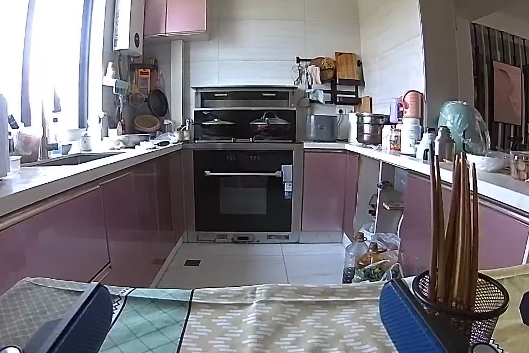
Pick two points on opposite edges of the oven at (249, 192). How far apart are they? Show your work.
Physical span ≈ 83.6 cm
Opposite edges: (193, 192), (301, 192)
Apparent span = 301 - 193 = 108 px
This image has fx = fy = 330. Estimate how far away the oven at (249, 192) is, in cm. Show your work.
Distance = focal length × physical span / apparent span = 330 × 83.6 / 108 = 255.4 cm
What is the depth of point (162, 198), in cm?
205.6
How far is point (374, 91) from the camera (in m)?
2.618
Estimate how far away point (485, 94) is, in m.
2.874
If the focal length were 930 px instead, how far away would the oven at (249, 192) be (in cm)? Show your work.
Distance = focal length × physical span / apparent span = 930 × 83.6 / 108 = 719.9 cm
